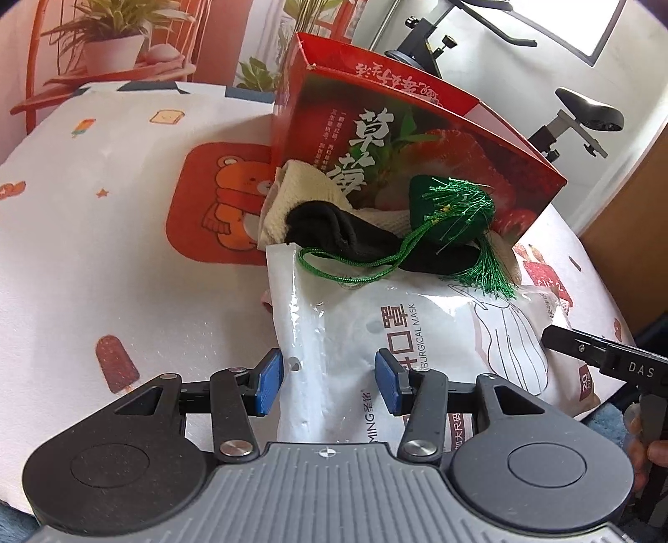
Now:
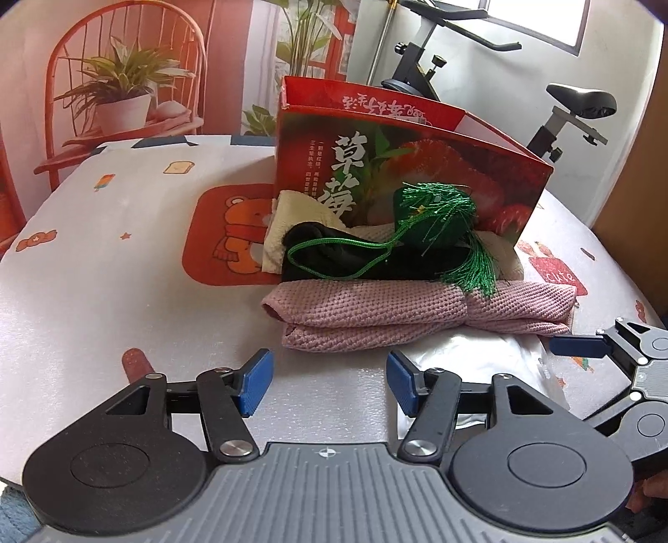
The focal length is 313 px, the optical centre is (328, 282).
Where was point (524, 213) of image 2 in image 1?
[529, 218]
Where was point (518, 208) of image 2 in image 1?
[525, 213]
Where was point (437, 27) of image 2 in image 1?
[454, 9]
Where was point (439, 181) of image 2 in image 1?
[462, 177]
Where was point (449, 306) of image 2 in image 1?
hidden
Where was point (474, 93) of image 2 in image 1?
[479, 80]
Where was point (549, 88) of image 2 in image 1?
[559, 91]
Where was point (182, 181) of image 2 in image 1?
[170, 132]
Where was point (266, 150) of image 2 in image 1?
[264, 108]
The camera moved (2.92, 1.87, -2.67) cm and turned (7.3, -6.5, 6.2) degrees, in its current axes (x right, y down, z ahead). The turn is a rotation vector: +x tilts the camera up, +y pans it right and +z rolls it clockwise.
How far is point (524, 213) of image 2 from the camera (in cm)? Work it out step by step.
In image 1: (529, 218)
Lens distortion: too large to triangulate
Estimated depth: about 31.8 cm
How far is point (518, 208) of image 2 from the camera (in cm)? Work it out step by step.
In image 1: (525, 213)
Lens distortion: too large to triangulate
Estimated depth: about 31.3 cm
